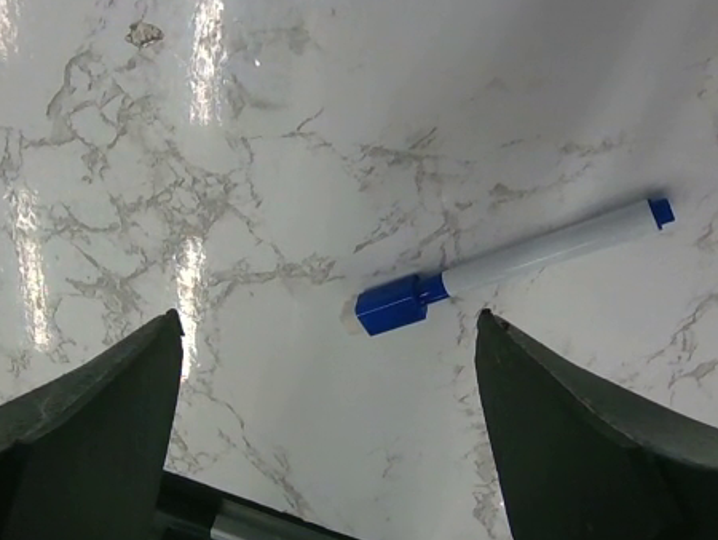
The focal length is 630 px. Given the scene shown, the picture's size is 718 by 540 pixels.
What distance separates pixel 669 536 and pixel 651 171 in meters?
0.14

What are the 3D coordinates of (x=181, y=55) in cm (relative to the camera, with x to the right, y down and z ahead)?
(-5.6, -6.7, 19.0)

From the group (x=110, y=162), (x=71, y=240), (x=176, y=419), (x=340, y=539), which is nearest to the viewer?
(x=110, y=162)

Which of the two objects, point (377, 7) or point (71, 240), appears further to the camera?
point (71, 240)

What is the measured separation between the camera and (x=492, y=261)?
0.21 meters

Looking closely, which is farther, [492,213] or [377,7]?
[492,213]

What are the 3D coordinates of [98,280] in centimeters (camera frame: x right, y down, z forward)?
(-10.9, 0.4, 25.7)

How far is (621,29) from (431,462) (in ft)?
0.63

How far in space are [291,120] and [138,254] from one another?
0.09 meters

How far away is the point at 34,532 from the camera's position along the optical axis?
7.5 cm

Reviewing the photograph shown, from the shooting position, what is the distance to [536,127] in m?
0.18

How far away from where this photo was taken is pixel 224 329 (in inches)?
10.13

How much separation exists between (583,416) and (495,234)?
12.2cm

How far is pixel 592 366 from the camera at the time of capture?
229 millimetres

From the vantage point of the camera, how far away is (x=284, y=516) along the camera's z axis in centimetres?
33.0

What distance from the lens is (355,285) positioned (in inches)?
9.03

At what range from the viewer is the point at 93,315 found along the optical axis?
270 millimetres

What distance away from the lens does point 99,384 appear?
0.10m

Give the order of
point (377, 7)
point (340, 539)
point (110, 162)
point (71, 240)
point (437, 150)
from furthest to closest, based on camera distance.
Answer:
point (340, 539)
point (71, 240)
point (110, 162)
point (437, 150)
point (377, 7)

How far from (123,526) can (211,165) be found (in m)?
0.13

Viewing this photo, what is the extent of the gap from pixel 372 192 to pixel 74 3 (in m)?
0.11

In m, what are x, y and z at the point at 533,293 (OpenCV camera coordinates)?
(0.059, 0.008, 0.215)
